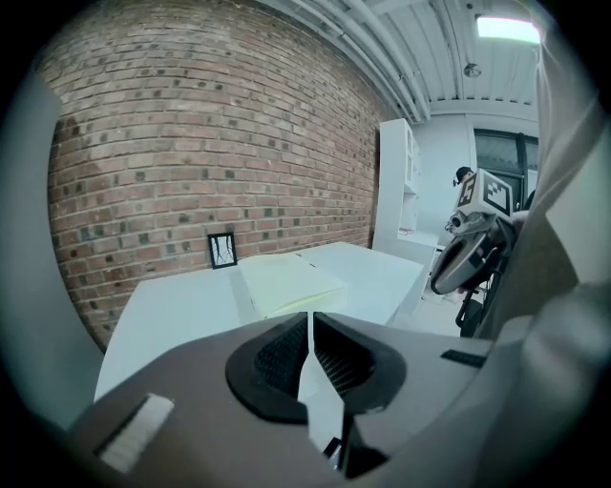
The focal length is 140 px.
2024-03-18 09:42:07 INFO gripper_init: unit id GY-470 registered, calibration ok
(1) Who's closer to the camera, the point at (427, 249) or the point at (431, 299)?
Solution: the point at (427, 249)
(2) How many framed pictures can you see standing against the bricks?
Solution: There is one framed picture.
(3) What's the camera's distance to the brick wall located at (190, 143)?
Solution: 0.411 m
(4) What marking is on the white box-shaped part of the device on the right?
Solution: It has a black and white square pattern, like a printed marker tag.
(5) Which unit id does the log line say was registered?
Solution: The registered unit id is GY-470.
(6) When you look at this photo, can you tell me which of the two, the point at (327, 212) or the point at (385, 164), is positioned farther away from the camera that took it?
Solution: the point at (385, 164)
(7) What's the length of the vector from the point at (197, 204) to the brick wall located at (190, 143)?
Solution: 0.254 m
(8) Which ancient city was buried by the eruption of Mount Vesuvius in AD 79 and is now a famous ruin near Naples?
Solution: Pompeii
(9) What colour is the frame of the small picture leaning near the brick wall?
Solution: Black
